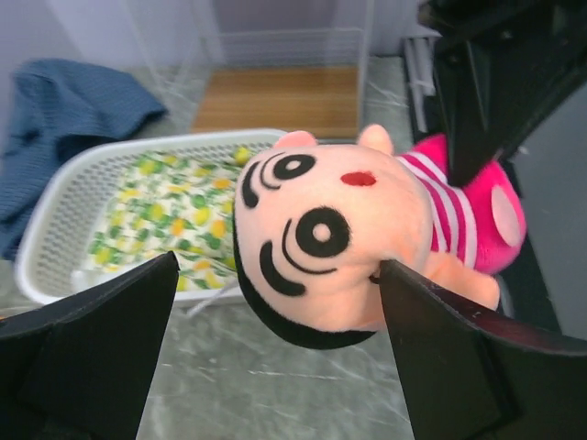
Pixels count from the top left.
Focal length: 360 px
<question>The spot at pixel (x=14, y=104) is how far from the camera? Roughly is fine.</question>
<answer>Around 60 cm.</answer>
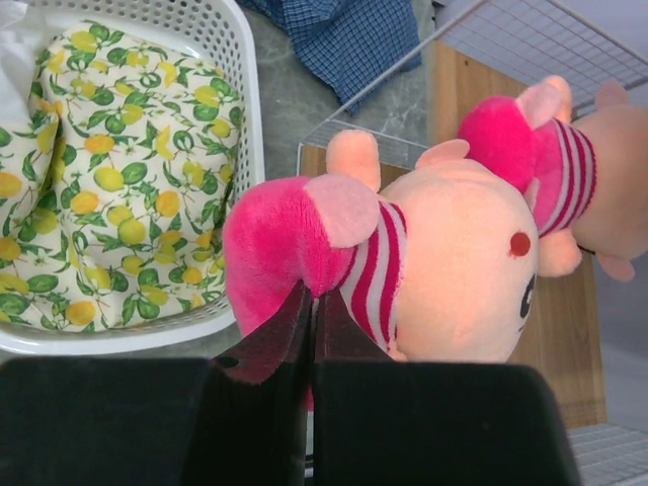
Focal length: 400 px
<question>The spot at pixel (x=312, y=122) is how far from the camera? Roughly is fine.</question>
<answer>Around 53 cm.</answer>
